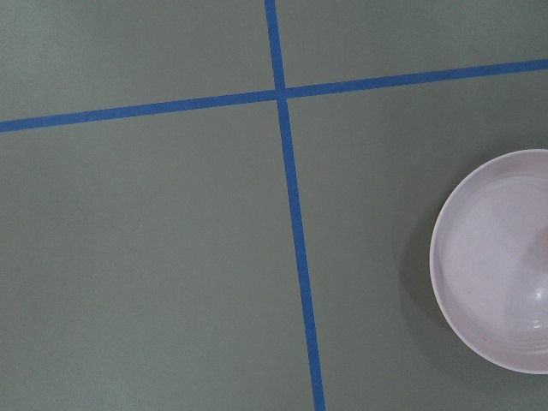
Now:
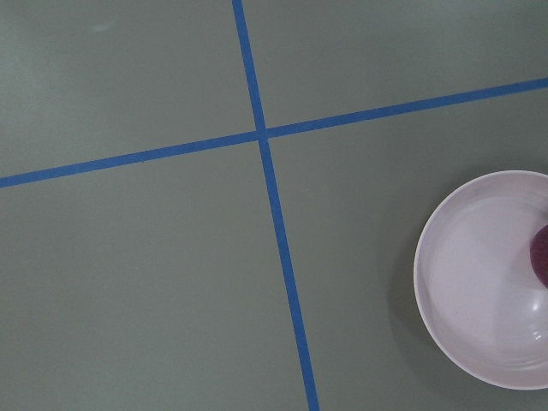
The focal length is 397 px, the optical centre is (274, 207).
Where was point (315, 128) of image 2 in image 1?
[337, 92]
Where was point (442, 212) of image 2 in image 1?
[464, 188]
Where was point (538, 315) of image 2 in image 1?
out of view
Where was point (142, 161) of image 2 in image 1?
[152, 114]
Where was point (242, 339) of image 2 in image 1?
[247, 306]
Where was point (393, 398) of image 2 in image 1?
[397, 374]
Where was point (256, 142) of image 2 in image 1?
[274, 102]
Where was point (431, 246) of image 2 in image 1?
[449, 222]
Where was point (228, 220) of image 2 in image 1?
[239, 182]
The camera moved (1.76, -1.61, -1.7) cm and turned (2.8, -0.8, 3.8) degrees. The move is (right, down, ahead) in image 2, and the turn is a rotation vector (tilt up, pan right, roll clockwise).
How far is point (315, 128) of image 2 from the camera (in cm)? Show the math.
In image 1: (337, 92)
Lens distortion: small
Without the rotation = (337, 92) rotated by (-2.8, 0.8, -3.8) degrees = (335, 108)
Parallax in x = 335 - 315 = 20 px
Pixels from centre = 335 - 274 = 61 px
Depth = (focal length · move right - pixels from centre · move ahead) / parallax = (397 · 1.76 - 61 · (-1.7)) / 20 = (698.72 - (-103.7)) / 20 = 802.42 / 20 = 40.1 cm
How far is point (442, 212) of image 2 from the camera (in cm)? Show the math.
In image 1: (464, 188)
Lens distortion: small
Without the rotation = (464, 188) rotated by (-2.8, 0.8, -3.8) degrees = (469, 195)
Parallax in x = 469 - 442 = 27 px
Pixels from centre = 469 - 274 = 195 px
Depth = (focal length · move right - pixels from centre · move ahead) / parallax = (397 · 1.76 - 195 · (-1.7)) / 27 = (698.72 - (-331.5)) / 27 = 1030.22 / 27 = 38.2 cm
